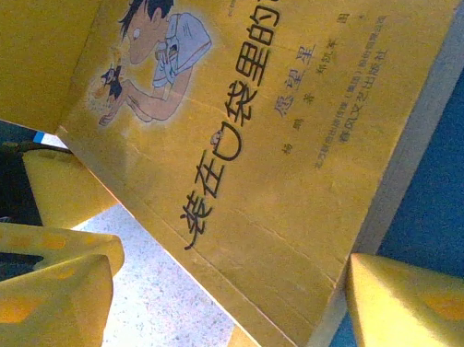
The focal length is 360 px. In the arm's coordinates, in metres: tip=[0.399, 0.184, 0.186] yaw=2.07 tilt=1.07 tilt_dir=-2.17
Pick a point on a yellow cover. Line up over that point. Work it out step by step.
Yellow cover: pixel (242, 119)
Going straight down, the gripper lands at: (262, 275)
Gap right in the image ≈ -0.004 m
Gap up in the image ≈ 0.052 m
Image right, in the arm's axes = (cos(yaw), sin(yaw)) = (cos(2.07), sin(2.07)) = (-0.479, 0.878)
Image up, in the arm's axes = (-sin(yaw), cos(yaw)) = (-0.878, -0.479)
Move = gap right * image right + gap up * image up = -0.004 * (-0.479, 0.878) + 0.052 * (-0.878, -0.479) = (-0.044, -0.028) m
Goal = tip + move = (0.399, 0.184) + (-0.044, -0.028) = (0.355, 0.156) m
Length of the move = sqrt((-0.044)^2 + (-0.028)^2) = 0.052 m
Lined up already (within 0.02 m)? 0.052 >= 0.02, so no
